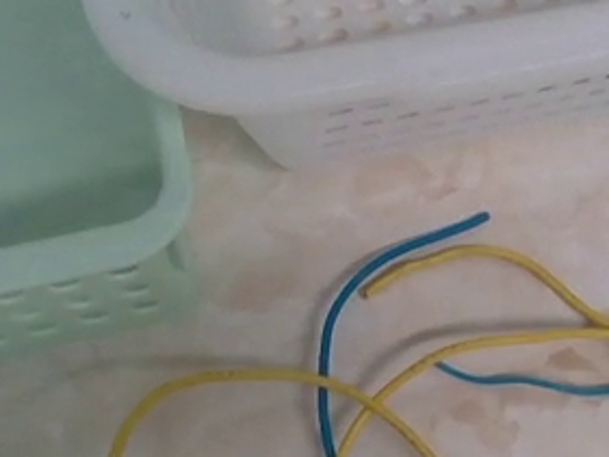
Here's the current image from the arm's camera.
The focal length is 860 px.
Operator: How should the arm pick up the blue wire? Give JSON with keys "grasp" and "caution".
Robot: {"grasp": "pinch near the free end, clear of the crossings", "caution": "lift slowly, it crosses a yellow wire and could snag"}
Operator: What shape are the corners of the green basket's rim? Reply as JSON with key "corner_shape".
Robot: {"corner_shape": "rounded"}
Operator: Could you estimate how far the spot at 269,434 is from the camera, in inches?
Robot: 10.0
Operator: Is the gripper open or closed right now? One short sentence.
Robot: The gripper isn't visible in this photo, so I can't tell.
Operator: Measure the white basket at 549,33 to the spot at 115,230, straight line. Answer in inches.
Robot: 4.1
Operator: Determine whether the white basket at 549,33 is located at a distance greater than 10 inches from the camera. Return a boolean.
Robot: false
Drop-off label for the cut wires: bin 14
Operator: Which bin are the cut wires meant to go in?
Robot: Bin 14
